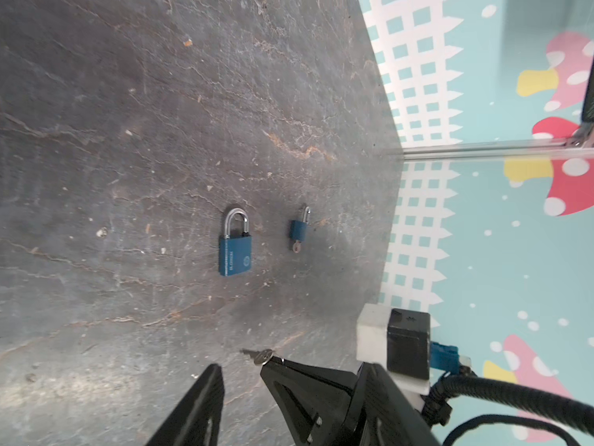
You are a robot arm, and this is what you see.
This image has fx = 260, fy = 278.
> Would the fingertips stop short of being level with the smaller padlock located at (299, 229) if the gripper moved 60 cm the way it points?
No.
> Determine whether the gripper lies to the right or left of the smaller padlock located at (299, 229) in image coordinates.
Left.
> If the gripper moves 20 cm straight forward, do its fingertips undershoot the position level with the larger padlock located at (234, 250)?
No.
